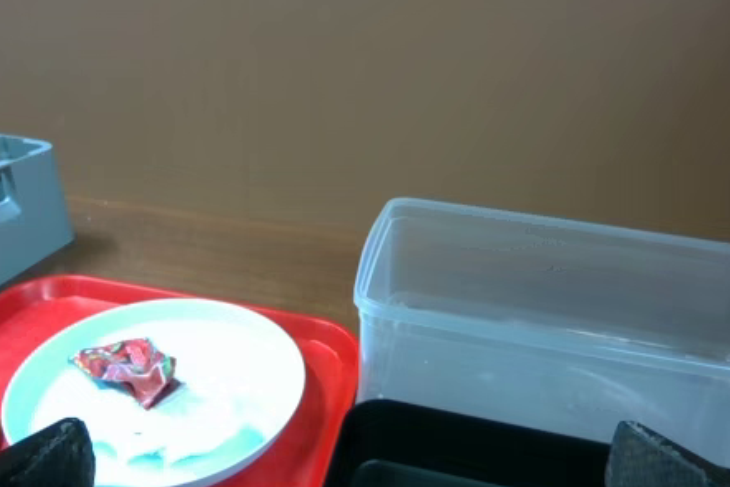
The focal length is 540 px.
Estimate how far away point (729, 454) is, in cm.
30.6
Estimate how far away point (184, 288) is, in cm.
49.5
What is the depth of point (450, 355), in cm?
30.0
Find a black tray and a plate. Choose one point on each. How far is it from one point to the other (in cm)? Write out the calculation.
Black tray: pixel (445, 479), depth ≈ 31.9 cm
Plate: pixel (220, 418), depth ≈ 34.4 cm
Gap in the image plane ≈ 14.3 cm
Depth gap = 34.4 - 31.9 = 2.5 cm
Straight-line distance = sqrt(gap in the image plane^2 + depth gap^2) = sqrt(14.3^2 + 2.5^2) = 14.5 cm
